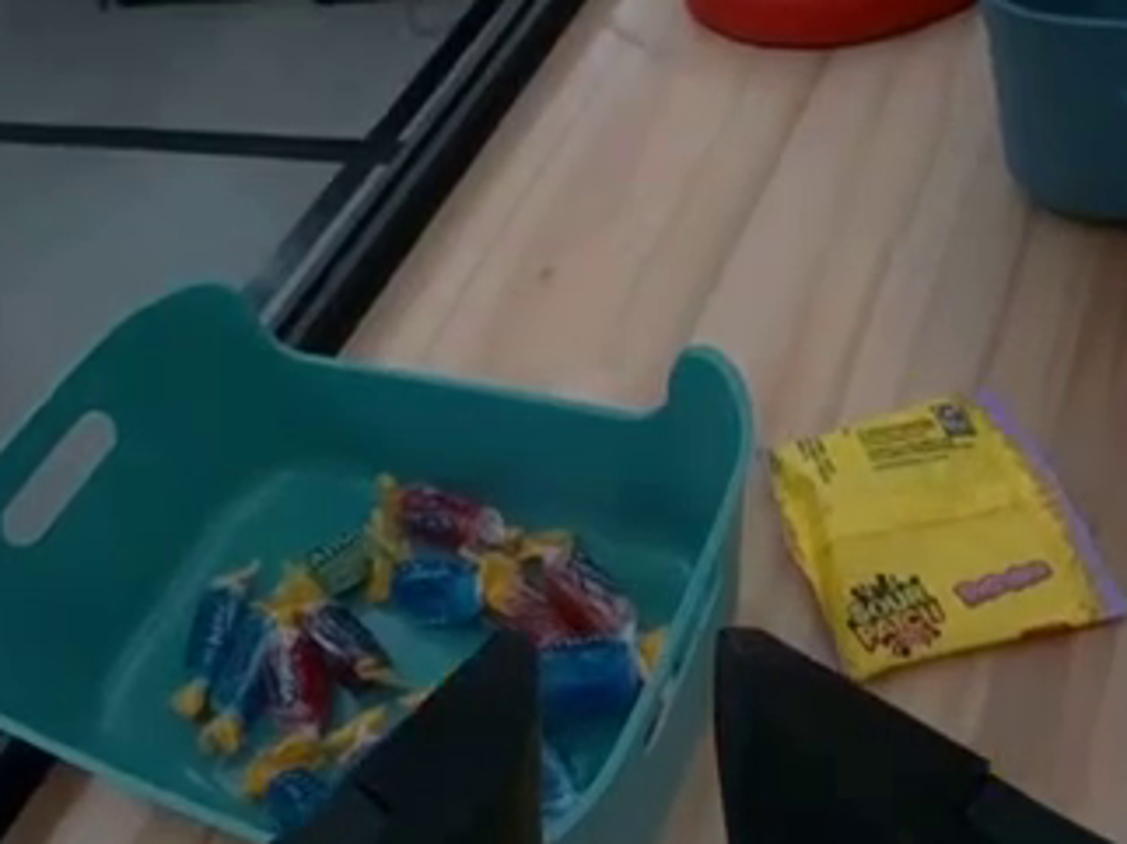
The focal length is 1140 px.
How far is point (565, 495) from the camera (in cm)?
32.9
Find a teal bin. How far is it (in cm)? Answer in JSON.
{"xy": [215, 439], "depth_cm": 36.8}
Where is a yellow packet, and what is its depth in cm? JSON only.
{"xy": [939, 544], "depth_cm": 29.7}
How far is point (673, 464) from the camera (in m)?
0.297
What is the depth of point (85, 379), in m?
0.335
